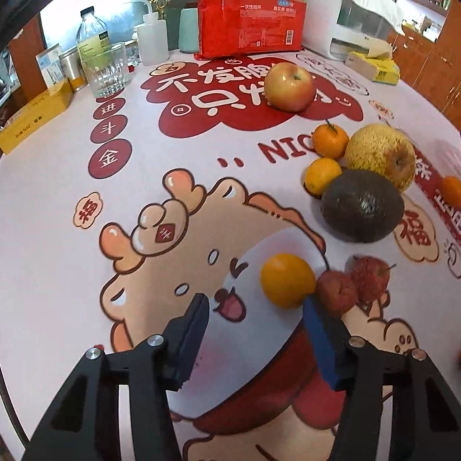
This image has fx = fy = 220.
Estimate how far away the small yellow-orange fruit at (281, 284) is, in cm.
12.7
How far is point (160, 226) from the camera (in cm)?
15.9
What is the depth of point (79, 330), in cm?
11.7
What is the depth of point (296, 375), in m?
0.124
